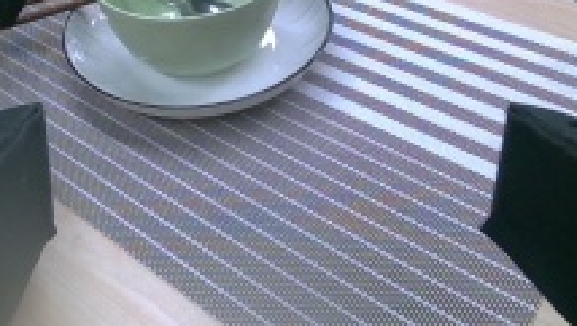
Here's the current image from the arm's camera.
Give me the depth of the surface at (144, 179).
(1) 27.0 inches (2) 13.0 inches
(2) 13.0 inches
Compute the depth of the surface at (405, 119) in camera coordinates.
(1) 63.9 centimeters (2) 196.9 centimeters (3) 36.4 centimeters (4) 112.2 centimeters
(3) 36.4 centimeters
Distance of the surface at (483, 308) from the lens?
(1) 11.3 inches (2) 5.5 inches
(1) 11.3 inches
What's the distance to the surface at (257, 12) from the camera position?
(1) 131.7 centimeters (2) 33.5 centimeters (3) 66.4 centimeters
(2) 33.5 centimeters
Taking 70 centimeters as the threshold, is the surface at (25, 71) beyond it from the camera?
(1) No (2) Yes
(1) No
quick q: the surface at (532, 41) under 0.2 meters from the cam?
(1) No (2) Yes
(1) No
